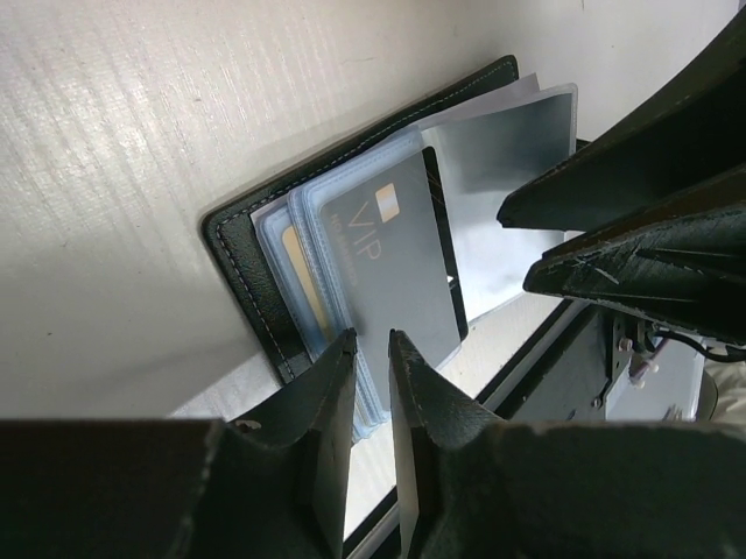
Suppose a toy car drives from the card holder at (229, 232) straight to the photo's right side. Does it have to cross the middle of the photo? yes
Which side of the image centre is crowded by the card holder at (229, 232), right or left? left
